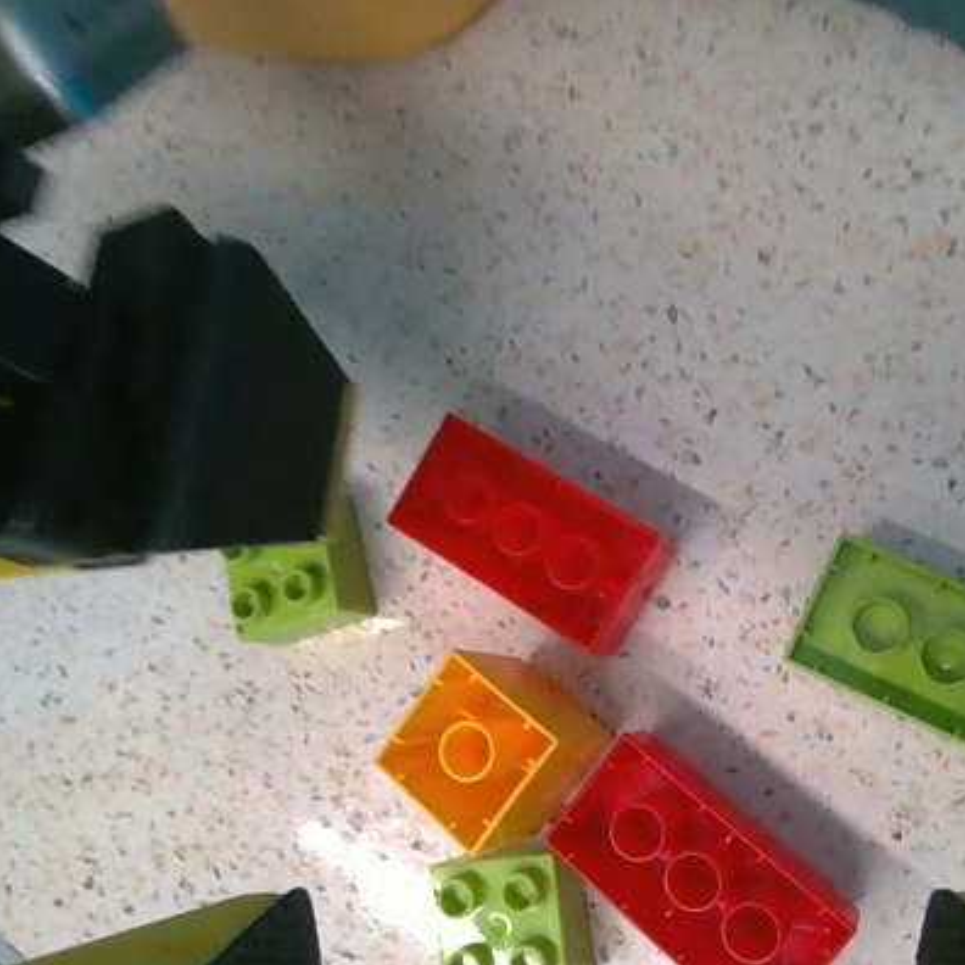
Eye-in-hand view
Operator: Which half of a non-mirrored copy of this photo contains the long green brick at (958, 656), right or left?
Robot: right
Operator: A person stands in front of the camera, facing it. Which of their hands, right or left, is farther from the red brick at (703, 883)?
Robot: right
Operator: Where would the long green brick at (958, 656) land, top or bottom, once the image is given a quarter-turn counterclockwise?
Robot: top
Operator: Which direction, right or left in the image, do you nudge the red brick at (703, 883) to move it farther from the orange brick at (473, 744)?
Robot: right
